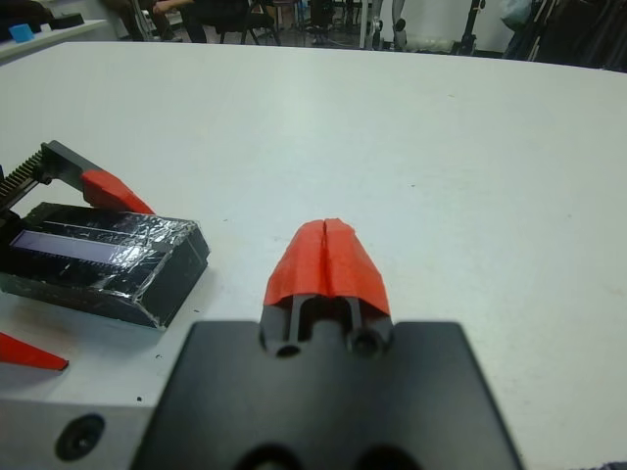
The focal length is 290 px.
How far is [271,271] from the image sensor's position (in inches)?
7.08

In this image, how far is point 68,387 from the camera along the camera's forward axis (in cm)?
13.5

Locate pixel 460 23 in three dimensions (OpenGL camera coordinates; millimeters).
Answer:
(1164, 1940, -2437)

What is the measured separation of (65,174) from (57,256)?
0.197 feet

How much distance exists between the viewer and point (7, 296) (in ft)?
0.564

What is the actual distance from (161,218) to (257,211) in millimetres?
71

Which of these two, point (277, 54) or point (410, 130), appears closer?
point (410, 130)

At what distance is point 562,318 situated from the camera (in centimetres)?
15.2

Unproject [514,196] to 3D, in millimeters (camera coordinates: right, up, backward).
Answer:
(148, 44, -225)

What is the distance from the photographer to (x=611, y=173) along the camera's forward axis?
24.3 cm

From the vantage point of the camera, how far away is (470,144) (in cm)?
28.1

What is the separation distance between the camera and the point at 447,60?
0.477m

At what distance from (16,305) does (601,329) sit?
0.324 m

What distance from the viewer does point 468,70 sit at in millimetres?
437

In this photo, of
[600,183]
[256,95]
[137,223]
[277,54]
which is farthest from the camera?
[277,54]

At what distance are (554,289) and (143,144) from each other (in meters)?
0.370

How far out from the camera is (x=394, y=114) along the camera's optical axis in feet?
1.100

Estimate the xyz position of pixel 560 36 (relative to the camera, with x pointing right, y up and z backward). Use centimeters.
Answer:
(159.8, 145.8, -189.8)

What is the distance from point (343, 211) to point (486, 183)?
0.122m

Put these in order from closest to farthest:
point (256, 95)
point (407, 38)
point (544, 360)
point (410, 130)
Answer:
point (544, 360)
point (410, 130)
point (256, 95)
point (407, 38)

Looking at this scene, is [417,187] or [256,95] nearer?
[417,187]

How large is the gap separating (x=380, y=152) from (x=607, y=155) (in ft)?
0.687

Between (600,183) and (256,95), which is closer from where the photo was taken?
(600,183)
